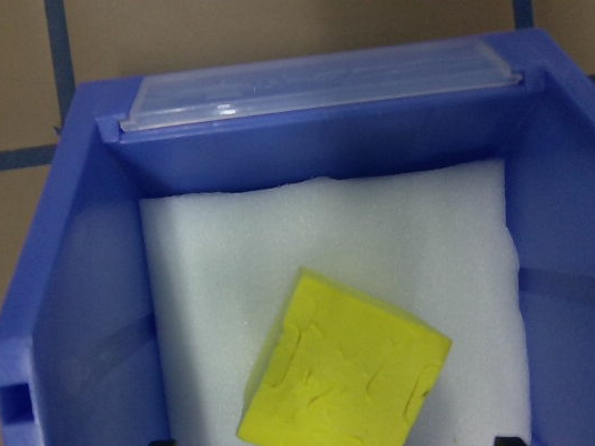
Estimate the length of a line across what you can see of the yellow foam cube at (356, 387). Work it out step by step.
Physical size ≈ 5.7 cm
Edges: (269, 352), (418, 413)
Size in the image = √((418 - 269)² + (413 - 352)²) = 161 px
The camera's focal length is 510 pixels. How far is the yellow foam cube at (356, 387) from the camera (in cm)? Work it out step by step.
Depth = focal length · physical size / size in the image = 510 · 5.7 / 161 = 18.1 cm
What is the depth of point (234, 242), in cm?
24.0
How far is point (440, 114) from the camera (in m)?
0.204
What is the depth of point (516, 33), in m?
0.215
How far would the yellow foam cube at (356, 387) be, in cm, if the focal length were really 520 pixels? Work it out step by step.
Depth = focal length · physical size / size in the image = 520 · 5.7 / 161 = 18.4 cm
